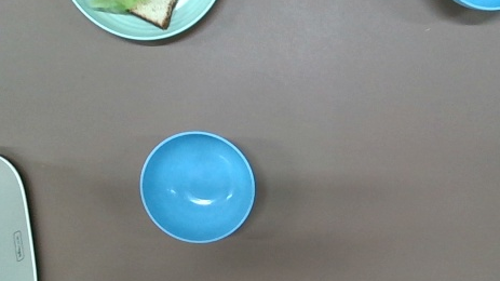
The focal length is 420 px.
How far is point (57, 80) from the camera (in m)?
0.522
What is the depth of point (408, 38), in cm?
51.5
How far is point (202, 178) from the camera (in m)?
0.536
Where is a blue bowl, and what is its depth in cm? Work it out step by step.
Location: (197, 178)
Edge pixels: (140, 187), (254, 187)
Size in the image = 254 - 140 = 114 px
True size: about 13.7 cm
Distance from the camera = focal length * true size / size in the image = 420 * 13.7 / 114 = 50.5 cm
